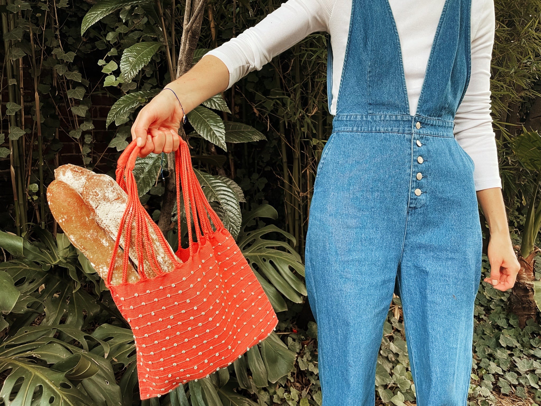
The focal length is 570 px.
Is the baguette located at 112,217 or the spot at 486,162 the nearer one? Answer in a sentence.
Depth-wise, of the baguette located at 112,217 and the spot at 486,162, the nearer is the baguette located at 112,217.
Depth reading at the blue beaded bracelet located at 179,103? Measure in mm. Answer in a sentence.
The blue beaded bracelet located at 179,103 has a depth from the camera of 1080 millimeters.
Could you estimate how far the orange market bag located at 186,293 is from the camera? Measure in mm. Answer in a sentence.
Seen from the camera, the orange market bag located at 186,293 lies at a depth of 1034 millimeters.
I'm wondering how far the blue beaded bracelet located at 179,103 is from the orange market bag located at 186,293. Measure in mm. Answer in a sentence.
Taking depth into account, the orange market bag located at 186,293 and the blue beaded bracelet located at 179,103 are 359 millimeters apart.
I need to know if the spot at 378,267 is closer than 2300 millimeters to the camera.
Yes
